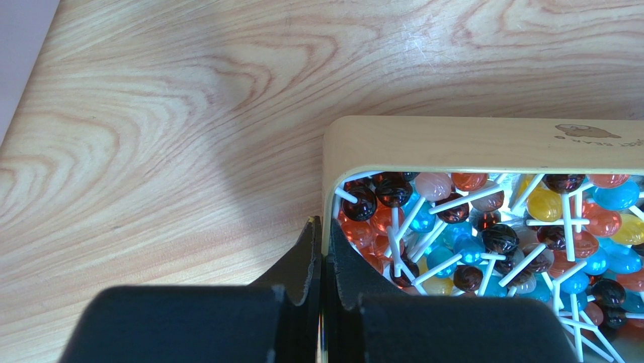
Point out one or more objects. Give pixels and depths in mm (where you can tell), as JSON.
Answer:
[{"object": "tin", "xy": [469, 143]}, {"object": "table", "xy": [166, 113], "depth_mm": 137}]

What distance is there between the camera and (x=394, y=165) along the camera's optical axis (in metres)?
0.10

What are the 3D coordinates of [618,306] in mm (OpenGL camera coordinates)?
(149, -62, -166)

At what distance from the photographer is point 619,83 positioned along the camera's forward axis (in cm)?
15.4

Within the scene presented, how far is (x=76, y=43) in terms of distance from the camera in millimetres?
122

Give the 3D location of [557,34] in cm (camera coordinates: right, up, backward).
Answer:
(10.0, 6.5, -14.0)

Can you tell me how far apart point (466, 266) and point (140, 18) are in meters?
0.17

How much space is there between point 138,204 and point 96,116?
43mm

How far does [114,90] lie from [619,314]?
10.32 inches

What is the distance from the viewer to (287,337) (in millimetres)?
42

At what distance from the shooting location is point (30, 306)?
176mm

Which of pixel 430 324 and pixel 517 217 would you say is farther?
pixel 517 217

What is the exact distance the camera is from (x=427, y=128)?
13.0cm

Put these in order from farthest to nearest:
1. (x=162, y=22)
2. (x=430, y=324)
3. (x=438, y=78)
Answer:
(x=438, y=78) → (x=162, y=22) → (x=430, y=324)

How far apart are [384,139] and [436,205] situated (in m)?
0.05

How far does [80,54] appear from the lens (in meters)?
0.12

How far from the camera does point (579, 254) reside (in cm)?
15.5
